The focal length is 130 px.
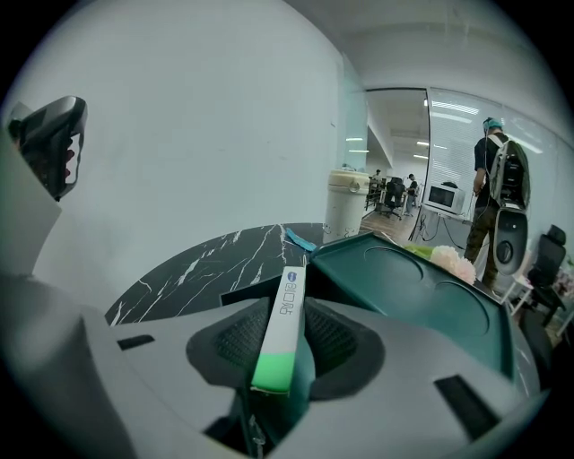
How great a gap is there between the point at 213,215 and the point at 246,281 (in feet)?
1.642

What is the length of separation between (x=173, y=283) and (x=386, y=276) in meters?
0.323

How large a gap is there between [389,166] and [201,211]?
5.521 meters

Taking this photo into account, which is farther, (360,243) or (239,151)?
(239,151)

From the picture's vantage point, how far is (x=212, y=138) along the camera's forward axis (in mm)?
481

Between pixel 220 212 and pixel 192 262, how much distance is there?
420mm

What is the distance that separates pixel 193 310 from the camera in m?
0.155

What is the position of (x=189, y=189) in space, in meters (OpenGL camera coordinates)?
(-0.408, 0.183, -0.491)

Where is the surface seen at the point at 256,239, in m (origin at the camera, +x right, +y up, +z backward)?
(-0.081, -0.020, -0.373)

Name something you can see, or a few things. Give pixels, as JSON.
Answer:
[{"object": "open box", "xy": [421, 296]}]

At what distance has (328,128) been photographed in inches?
39.87

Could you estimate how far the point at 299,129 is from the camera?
2.624ft

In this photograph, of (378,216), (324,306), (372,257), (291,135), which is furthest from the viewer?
(378,216)

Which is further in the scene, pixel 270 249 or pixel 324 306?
pixel 270 249

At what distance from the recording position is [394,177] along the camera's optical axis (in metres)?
2.964

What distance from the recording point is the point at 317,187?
1144 mm

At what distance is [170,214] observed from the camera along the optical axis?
0.463 meters

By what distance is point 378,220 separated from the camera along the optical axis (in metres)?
3.035
